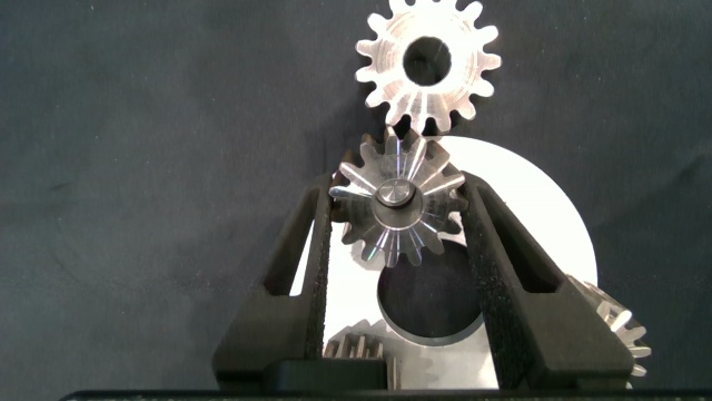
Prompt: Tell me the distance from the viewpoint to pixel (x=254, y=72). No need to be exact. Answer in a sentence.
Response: Pixel (x=254, y=72) sits 6in from the camera.

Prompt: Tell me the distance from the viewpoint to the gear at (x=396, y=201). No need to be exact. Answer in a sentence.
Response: The gear at (x=396, y=201) sits 4in from the camera.

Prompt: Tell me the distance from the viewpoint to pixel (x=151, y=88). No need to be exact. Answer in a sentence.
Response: Pixel (x=151, y=88) sits 6in from the camera.

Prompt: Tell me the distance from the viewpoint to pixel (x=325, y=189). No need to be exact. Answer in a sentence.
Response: Pixel (x=325, y=189) sits 4in from the camera.

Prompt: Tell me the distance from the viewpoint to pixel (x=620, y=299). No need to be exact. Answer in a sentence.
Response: Pixel (x=620, y=299) sits 6in from the camera.

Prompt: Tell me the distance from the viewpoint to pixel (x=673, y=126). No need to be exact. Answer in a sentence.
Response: Pixel (x=673, y=126) sits 6in from the camera.

